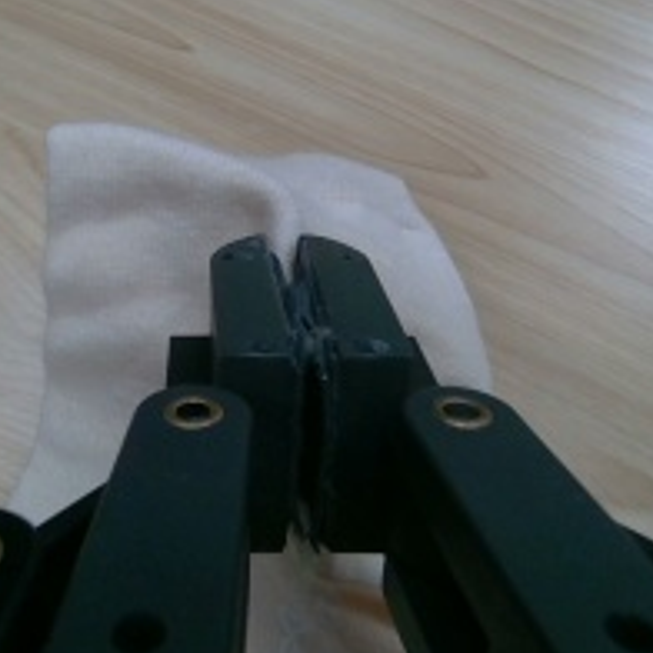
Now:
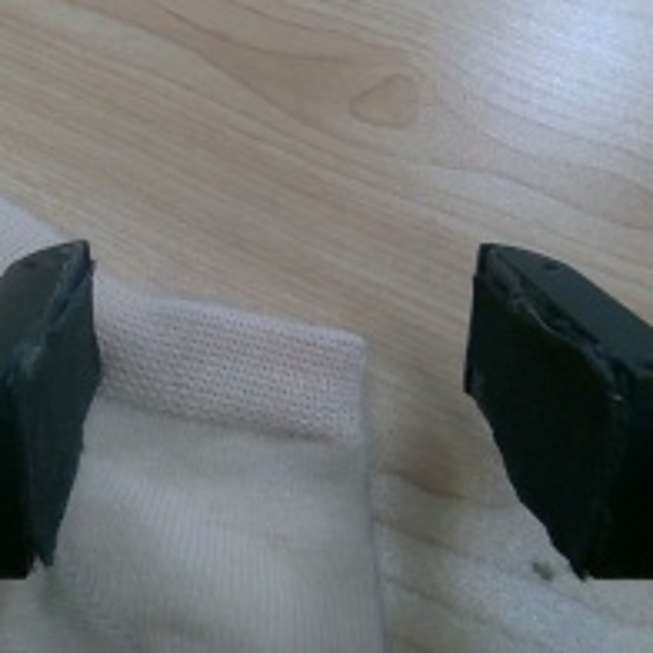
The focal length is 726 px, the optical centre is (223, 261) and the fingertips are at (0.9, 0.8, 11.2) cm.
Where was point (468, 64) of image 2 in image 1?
out of view
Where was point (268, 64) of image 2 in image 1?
out of view
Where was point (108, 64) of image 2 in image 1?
out of view
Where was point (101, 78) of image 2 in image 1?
[648, 337]
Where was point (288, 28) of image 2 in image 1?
out of view
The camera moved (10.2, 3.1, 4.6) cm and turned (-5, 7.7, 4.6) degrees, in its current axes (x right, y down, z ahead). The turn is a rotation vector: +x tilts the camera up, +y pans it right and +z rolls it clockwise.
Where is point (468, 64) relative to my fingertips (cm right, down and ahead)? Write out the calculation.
Match in image 1: out of view, so can't triangulate
Estimated depth: about 14.4 cm
Right of the camera = (x - centre x) * depth / focal length = (468 - 223) * 14.4 / 726 = 4.9 cm
Down from the camera = (y - centre y) * depth / focal length = (64 - 261) * 14.4 / 726 = -3.9 cm
Offset = (right, down, depth) - fingertips = (4.9, -3.9, 14.4) - (0.9, 0.8, 11.2) = (4.0, -4.7, 3.2) cm
Between the fingers? no
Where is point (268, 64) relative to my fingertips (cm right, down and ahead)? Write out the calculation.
Match in image 1: out of view, so can't triangulate
Estimated depth: about 14.1 cm
Right of the camera = (x - centre x) * depth / focal length = (268 - 223) * 14.1 / 726 = 0.9 cm
Down from the camera = (y - centre y) * depth / focal length = (64 - 261) * 14.1 / 726 = -3.8 cm
Offset = (right, down, depth) - fingertips = (0.9, -3.8, 14.1) - (0.9, 0.8, 11.2) = (0.0, -4.6, 2.9) cm
Between the fingers? no
